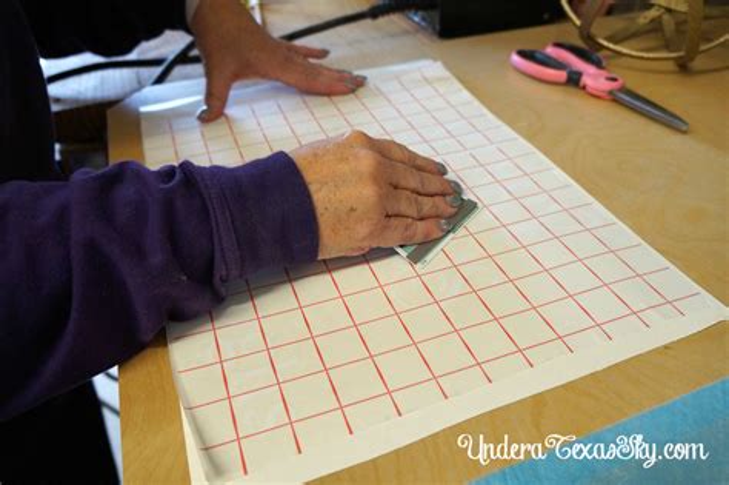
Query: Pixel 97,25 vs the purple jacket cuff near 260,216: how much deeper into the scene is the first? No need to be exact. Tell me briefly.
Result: I'd say 0.29 m.
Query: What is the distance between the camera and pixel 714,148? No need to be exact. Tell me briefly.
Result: Looks like 0.79 m.
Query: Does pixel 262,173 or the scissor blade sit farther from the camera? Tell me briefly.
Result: The scissor blade is the more distant one.
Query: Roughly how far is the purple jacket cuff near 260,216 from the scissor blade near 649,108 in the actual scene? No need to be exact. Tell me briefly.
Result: I get 0.47 m.
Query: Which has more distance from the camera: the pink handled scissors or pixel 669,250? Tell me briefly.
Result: The pink handled scissors is farther.
